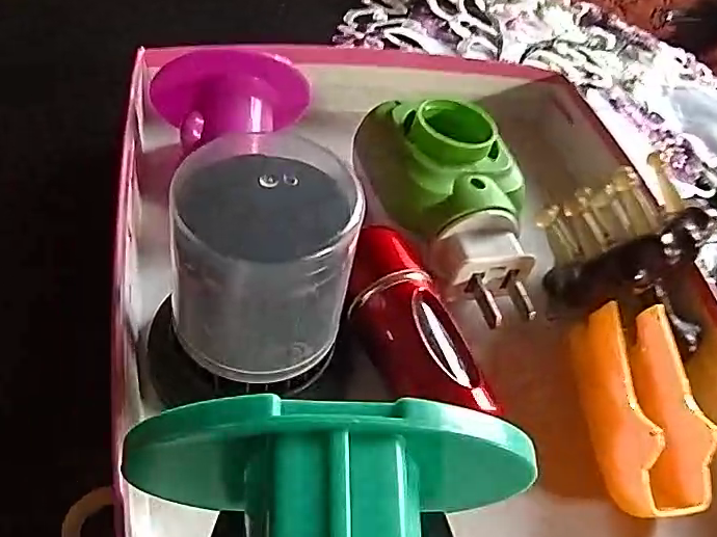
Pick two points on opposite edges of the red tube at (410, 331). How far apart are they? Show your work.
Actual size ≈ 2.5 cm
Endpoints: (369, 355), (448, 311)
Size in pixels = √((448 - 369)² + (355 - 311)²) = 90 px
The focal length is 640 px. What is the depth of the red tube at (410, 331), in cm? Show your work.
Depth = focal length · actual size / size in pixels = 640 · 2.5 / 90 = 17.8 cm
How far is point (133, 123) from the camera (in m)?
0.196
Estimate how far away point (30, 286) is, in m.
0.187
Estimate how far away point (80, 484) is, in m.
0.156
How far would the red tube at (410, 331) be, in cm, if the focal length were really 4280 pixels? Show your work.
Depth = focal length · actual size / size in pixels = 4280 · 2.5 / 90 = 118.9 cm
